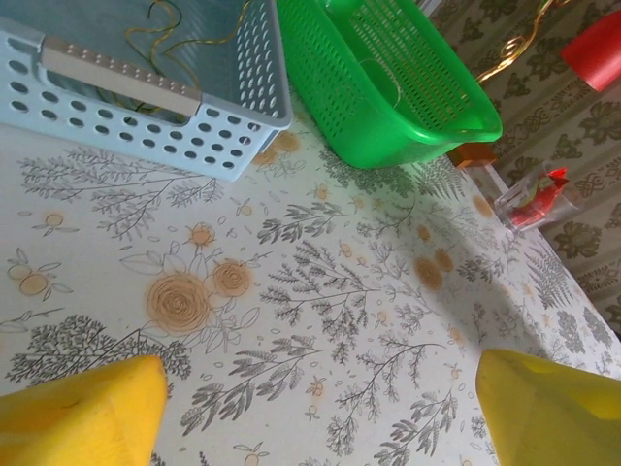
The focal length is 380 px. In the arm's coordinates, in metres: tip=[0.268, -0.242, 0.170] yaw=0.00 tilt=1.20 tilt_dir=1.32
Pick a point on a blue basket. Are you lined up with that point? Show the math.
Blue basket: pixel (195, 146)
Spot straight below the gripper: (166, 458)
Gap right in the image ≈ -0.034 m (measured parallel to the ground, though from here the point appears right of the landing spot)
Gap up in the image ≈ 0.187 m
Image right, in the arm's axes = (cos(yaw), sin(yaw)) = (cos(0.00), sin(0.00)) = (1.000, 0.000)
Image up, in the arm's axes = (-sin(yaw), cos(yaw)) = (0.000, 1.000)
Move = gap right × image right + gap up × image up = -0.034 × (1.000, 0.000) + 0.187 × (0.000, 1.000) = (-0.034, 0.187) m
Target = tip + move = (0.268, -0.242) + (-0.034, 0.187) = (0.234, -0.055) m
Distance to move = √((-0.034)² + 0.187²) = 0.190 m
Lined up (within 0.02 m)? 0.190 ≥ 0.02, so no
